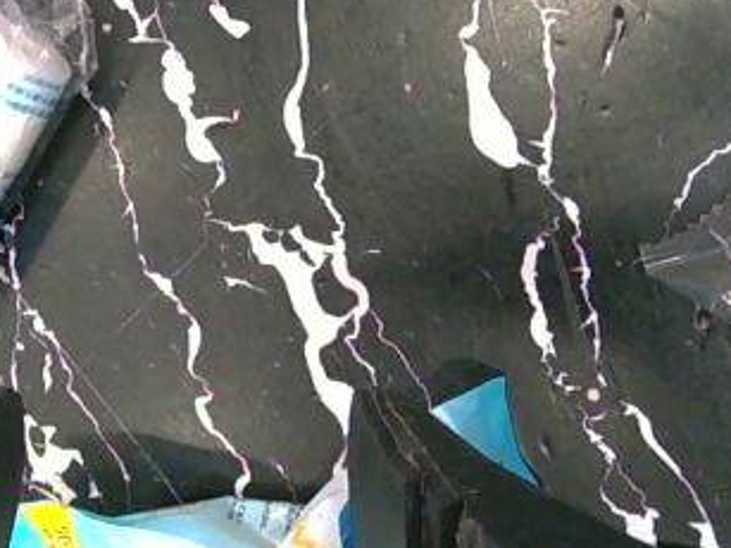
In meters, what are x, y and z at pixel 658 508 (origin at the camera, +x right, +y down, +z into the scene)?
(0.063, 0.051, 0.213)

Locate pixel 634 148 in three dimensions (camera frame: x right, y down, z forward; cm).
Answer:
(5.3, -2.5, 19.8)

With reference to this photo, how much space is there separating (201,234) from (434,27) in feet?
0.247

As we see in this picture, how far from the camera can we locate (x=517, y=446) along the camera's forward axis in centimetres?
21.9

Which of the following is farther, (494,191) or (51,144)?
(51,144)

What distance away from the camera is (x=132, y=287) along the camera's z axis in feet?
0.794

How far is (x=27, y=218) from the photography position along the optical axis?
0.247 m

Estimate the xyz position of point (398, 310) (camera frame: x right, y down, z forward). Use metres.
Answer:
(0.007, 0.009, 0.221)

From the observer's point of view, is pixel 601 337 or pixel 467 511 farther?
pixel 601 337

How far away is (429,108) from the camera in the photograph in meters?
0.208

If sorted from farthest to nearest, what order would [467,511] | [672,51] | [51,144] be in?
[51,144] > [672,51] > [467,511]

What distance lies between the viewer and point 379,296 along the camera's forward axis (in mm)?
221

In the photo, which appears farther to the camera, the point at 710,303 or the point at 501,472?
the point at 710,303

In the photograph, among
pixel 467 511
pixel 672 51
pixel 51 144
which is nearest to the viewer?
pixel 467 511

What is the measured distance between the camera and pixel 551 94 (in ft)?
0.655

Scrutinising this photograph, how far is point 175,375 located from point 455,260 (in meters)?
0.082

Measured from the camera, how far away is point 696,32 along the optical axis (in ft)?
0.622

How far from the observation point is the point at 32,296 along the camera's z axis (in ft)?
0.829

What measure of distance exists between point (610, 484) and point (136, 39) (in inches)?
5.96

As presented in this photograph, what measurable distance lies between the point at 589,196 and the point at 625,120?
0.017 metres

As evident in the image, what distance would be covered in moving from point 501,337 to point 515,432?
23 millimetres

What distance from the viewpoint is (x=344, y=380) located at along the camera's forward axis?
229 mm
